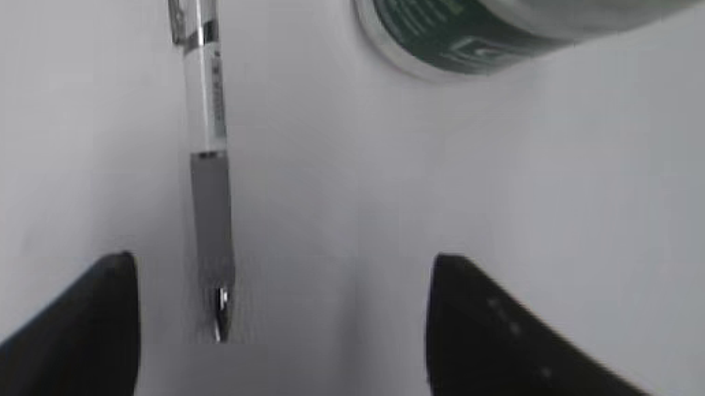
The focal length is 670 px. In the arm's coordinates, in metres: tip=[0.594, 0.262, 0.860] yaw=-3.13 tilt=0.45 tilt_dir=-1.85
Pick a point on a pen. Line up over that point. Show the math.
Pen: at (206, 93)
Spot straight below the gripper: (240, 255)
Gap right in the picture ≈ -0.010 m
Gap up in the picture ≈ 0.048 m
Picture right, in the arm's axes = (cos(yaw), sin(yaw)) = (cos(-3.13), sin(-3.13)) = (-1.000, -0.012)
Picture up, in the arm's axes = (-sin(yaw), cos(yaw)) = (0.012, -1.000)
Move = gap right · picture right + gap up · picture up = -0.010 · (-1.000, -0.012) + 0.048 · (0.012, -1.000) = (0.011, -0.048) m
New position = tip + move = (0.594, 0.262) + (0.011, -0.048) = (0.605, 0.214) m
Distance to move = √(0.011² + (-0.048)²) = 0.049 m
Already lined up (within 0.02 m)? 0.049 ≥ 0.02, so no
